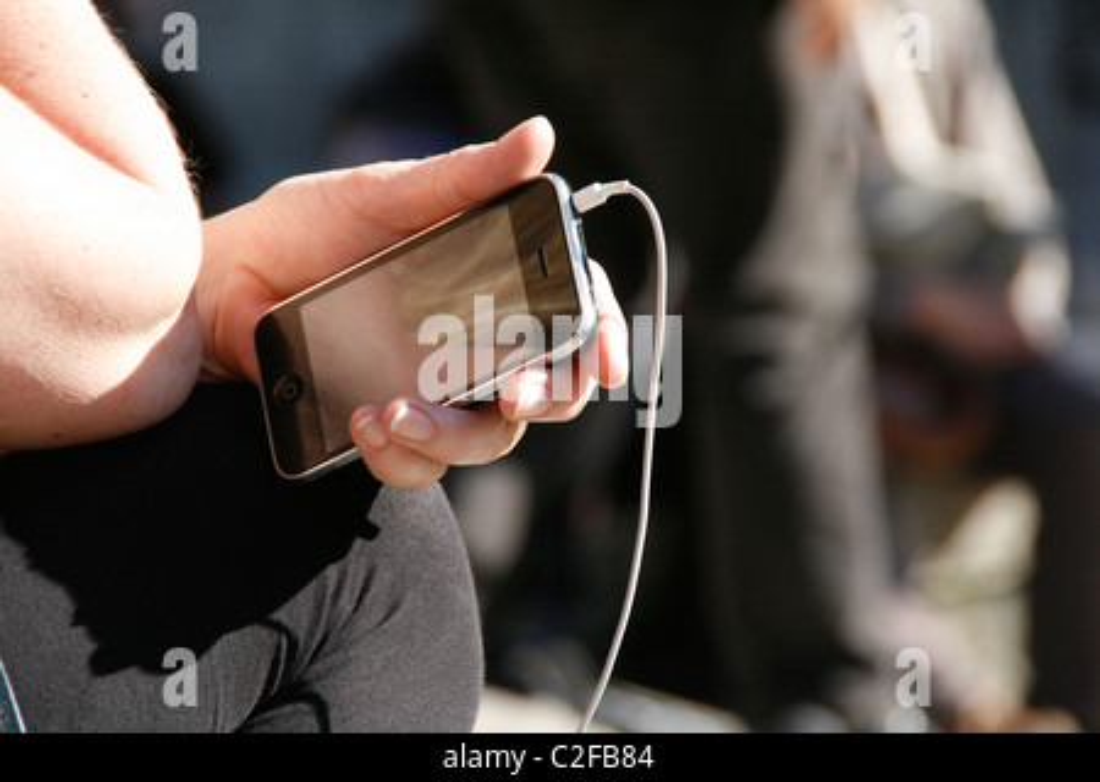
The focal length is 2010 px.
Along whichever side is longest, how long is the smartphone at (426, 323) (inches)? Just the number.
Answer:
4.4
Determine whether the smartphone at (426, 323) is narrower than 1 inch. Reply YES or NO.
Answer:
NO
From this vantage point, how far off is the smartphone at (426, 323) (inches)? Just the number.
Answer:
24.8
